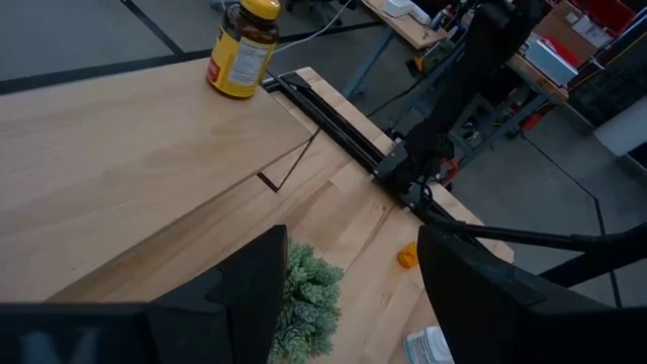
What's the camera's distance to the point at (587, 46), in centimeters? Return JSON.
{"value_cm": 238.3}

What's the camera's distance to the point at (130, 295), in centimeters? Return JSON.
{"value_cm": 38.8}

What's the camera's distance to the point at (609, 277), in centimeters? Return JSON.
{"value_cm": 312.4}

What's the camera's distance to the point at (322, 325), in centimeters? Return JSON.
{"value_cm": 35.2}

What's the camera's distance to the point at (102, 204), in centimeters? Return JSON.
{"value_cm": 28.9}

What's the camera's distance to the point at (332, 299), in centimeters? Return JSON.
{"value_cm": 36.8}

